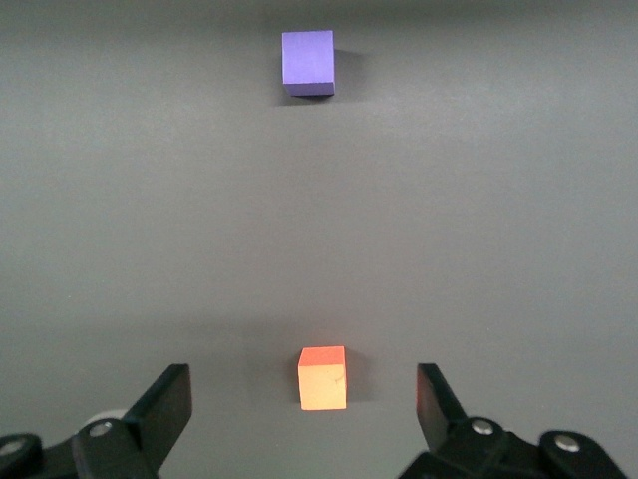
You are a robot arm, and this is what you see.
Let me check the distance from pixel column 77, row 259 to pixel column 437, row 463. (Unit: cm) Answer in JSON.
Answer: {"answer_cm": 61.8}
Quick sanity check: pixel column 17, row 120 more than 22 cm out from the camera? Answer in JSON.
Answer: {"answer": true}
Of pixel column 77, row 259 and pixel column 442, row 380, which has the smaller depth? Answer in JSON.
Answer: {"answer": "pixel column 442, row 380"}
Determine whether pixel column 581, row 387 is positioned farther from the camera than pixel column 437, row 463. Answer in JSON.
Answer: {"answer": true}
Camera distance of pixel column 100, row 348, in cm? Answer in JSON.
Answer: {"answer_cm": 58.2}
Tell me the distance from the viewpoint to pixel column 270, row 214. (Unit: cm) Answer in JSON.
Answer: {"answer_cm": 54.1}
